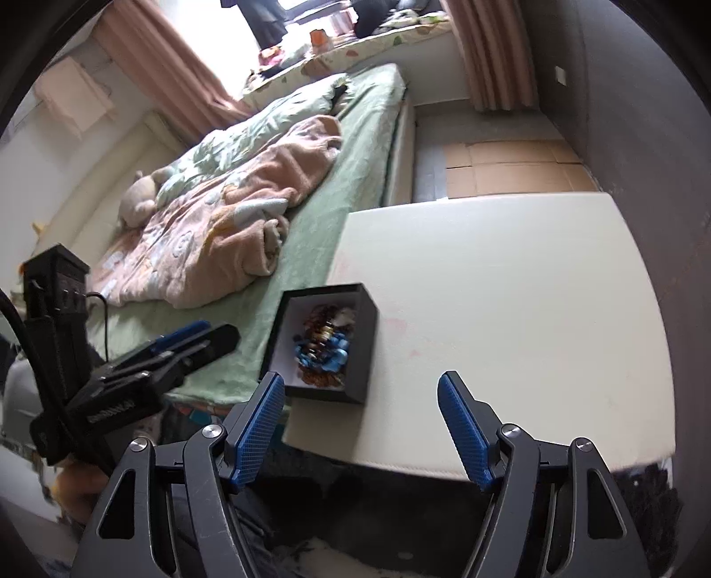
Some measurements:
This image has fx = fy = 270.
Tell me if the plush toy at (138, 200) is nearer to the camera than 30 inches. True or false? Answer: False.
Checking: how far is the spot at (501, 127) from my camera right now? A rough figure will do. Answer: 44 inches.
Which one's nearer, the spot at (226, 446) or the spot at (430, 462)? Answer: The spot at (226, 446).
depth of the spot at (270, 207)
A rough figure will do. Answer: 18 inches.
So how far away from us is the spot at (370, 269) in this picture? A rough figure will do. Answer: 14 inches.
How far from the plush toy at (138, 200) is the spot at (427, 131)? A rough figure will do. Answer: 66 inches.
